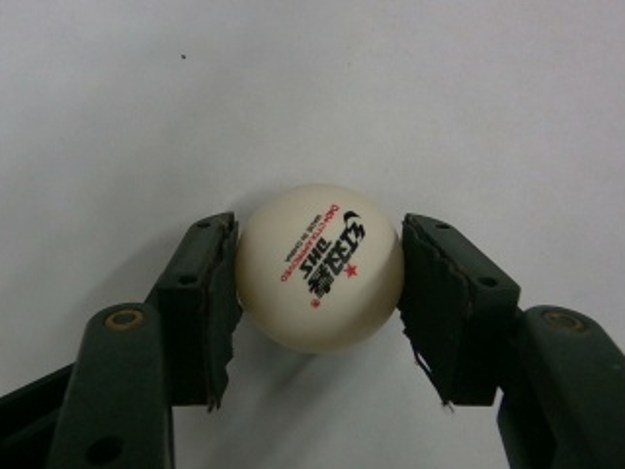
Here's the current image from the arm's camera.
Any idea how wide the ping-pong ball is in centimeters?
3.2

